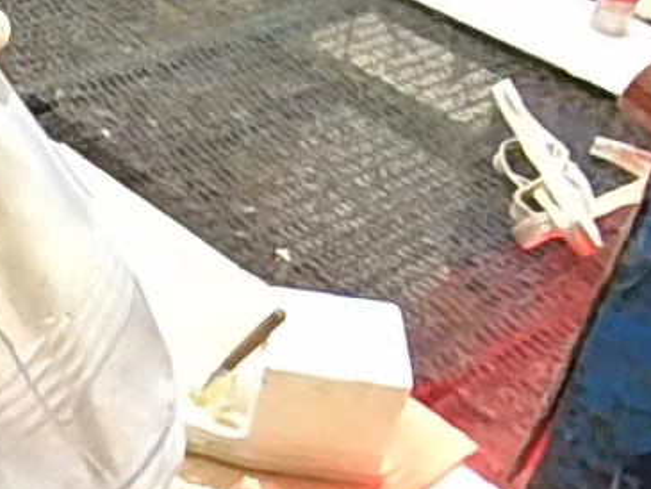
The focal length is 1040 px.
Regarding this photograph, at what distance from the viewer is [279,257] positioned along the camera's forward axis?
3.612 feet

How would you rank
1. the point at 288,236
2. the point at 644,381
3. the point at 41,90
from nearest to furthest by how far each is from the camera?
the point at 644,381
the point at 288,236
the point at 41,90

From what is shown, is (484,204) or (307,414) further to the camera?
(484,204)

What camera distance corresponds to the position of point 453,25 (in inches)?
66.45

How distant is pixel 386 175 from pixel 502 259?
19.3cm

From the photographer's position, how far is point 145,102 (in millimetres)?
1317

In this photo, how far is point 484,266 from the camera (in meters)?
1.153

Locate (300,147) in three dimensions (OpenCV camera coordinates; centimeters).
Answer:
(-3.4, -12.2, 130.9)

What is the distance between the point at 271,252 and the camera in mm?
1108

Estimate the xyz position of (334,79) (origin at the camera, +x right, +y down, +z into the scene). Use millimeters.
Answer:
(9, -233, 1482)

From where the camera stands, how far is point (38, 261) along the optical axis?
15.2 cm

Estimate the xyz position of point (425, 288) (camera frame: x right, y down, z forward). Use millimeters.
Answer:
(100, 45, 1109)

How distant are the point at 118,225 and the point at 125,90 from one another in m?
0.438

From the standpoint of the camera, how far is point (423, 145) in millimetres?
1379

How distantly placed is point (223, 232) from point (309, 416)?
0.370m

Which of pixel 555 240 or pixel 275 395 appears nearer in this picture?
pixel 275 395

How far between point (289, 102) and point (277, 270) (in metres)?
0.389

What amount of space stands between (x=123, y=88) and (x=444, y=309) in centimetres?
53.0

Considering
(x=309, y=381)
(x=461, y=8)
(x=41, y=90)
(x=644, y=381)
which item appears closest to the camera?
(x=644, y=381)

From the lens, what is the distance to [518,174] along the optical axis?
51.67 inches

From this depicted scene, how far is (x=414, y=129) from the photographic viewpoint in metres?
1.412

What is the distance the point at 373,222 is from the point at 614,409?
559 millimetres

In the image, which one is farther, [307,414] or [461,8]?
[461,8]
